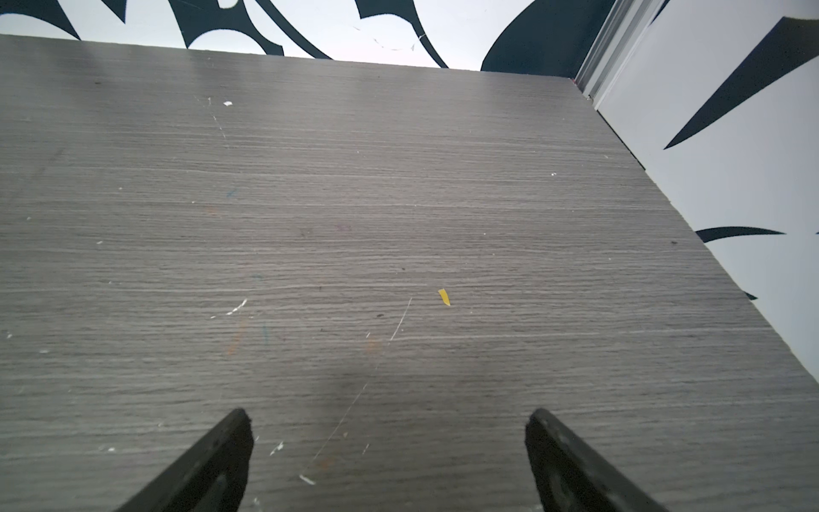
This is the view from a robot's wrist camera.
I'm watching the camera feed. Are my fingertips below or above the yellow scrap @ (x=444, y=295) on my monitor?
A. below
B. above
A
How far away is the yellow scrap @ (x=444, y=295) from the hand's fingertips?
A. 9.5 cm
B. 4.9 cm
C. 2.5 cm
A
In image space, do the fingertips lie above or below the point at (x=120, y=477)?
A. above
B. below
A
